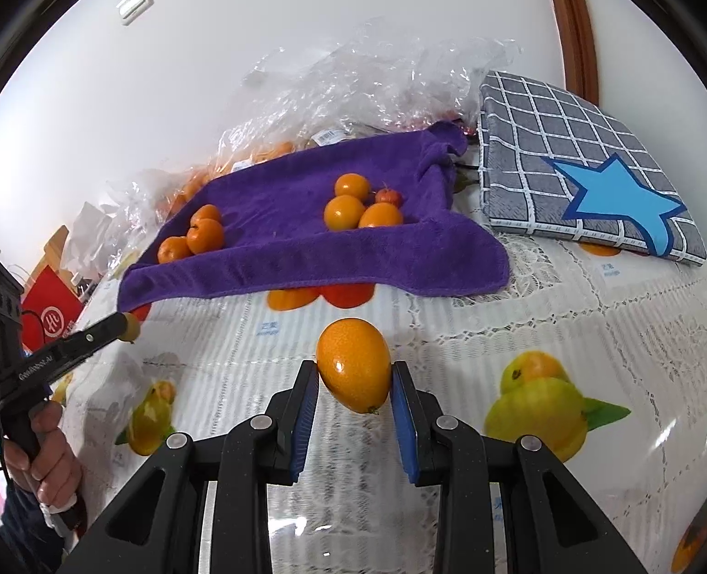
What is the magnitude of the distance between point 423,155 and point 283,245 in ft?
0.526

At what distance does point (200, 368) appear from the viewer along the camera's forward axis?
0.584ft

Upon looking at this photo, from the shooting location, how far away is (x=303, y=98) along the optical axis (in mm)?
387

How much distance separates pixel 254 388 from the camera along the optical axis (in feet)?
0.512

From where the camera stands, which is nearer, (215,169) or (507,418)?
(507,418)

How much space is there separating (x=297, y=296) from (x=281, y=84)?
15.85 inches

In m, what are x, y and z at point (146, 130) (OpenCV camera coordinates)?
(-0.471, -0.364, 0.441)

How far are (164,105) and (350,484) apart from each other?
69.6 cm

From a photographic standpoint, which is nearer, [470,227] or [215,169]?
[470,227]

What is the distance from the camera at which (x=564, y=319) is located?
13.1 centimetres

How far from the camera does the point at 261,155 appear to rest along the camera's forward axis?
1.304ft

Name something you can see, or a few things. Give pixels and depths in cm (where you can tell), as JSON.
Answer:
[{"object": "red bag", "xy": [50, 306]}, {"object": "towel", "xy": [302, 214], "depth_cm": 27.7}, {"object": "oval orange kumquat", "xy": [354, 365], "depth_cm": 10.8}, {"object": "small red fruit", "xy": [387, 195], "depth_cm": 22.7}, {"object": "blue star", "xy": [591, 177]}, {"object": "kumquats", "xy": [348, 210], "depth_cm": 21.0}]

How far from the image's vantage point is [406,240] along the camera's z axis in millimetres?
162

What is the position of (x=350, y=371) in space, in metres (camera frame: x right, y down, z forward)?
(-0.001, 0.033, 0.107)

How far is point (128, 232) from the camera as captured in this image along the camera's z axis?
0.374m

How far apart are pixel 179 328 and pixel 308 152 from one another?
263 mm

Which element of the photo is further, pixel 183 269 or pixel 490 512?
pixel 183 269

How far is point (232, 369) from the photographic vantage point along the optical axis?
171mm
